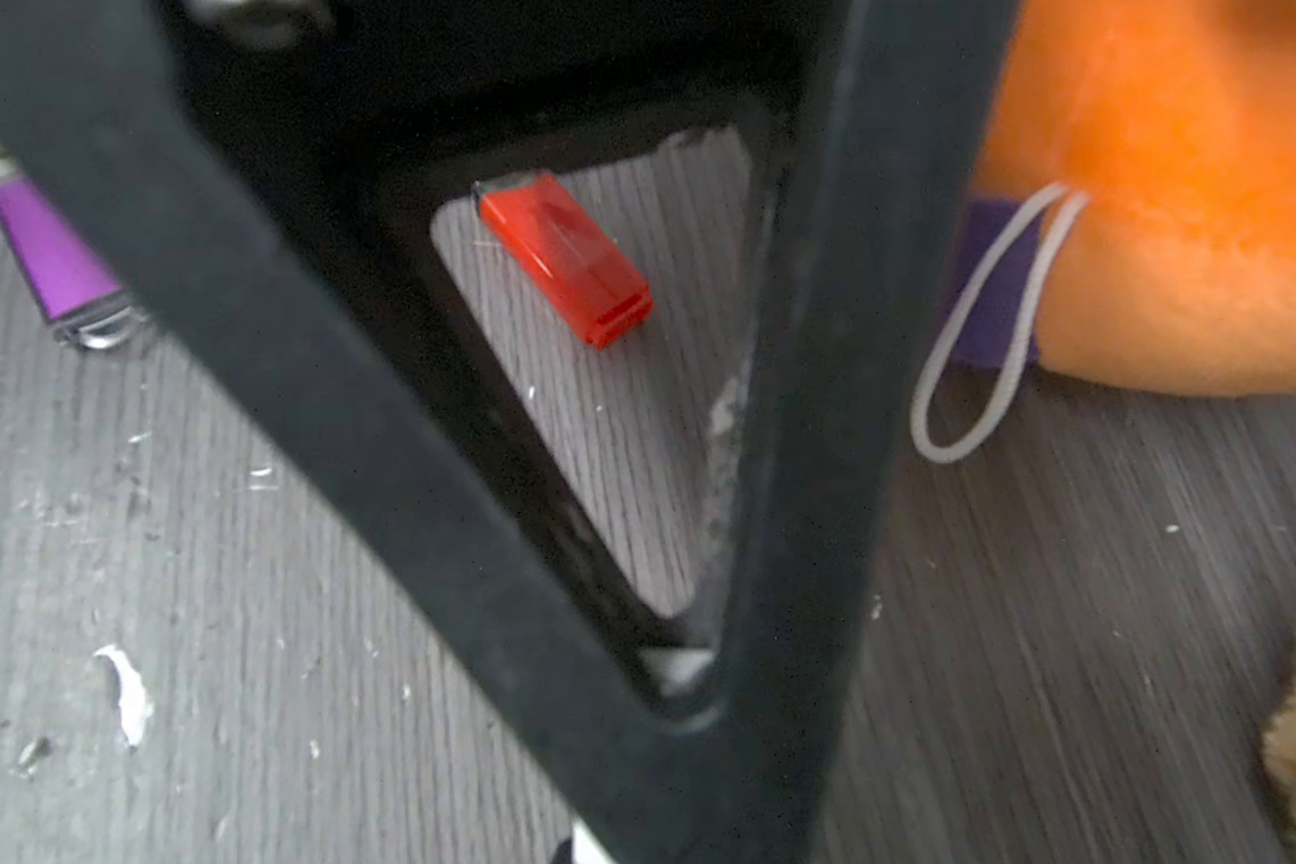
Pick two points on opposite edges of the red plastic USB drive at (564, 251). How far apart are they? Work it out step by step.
True size ≈ 1.7 cm
Edges: (532, 279), (595, 225)
Apparent size = √((595 - 532)² + (279 - 225)²) = 83 px
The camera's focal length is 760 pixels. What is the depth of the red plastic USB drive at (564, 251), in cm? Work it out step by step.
Depth = focal length × true size / apparent size = 760 × 1.7 / 83 = 15.6 cm
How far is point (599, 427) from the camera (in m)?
0.149
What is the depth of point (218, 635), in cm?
12.5
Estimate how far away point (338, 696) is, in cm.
12.4
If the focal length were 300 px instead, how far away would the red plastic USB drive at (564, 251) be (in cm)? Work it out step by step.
Depth = focal length × true size / apparent size = 300 × 1.7 / 83 = 6.1 cm
